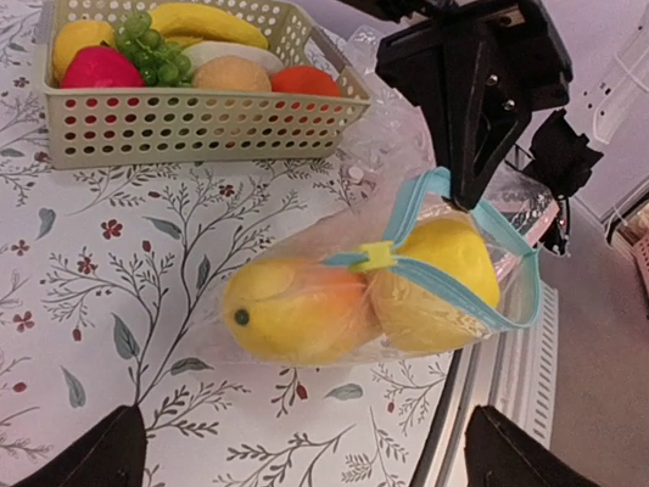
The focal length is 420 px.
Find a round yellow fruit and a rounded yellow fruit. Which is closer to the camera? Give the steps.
Round yellow fruit: at (230, 72), depth: about 32.7 cm
Rounded yellow fruit: at (296, 312), depth: about 17.6 cm
Depths: 17.6 < 32.7
Answer: rounded yellow fruit
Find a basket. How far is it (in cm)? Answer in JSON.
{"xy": [111, 124], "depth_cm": 27.2}
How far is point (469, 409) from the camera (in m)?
0.299
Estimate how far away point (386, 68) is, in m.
0.217
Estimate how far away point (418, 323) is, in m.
0.175
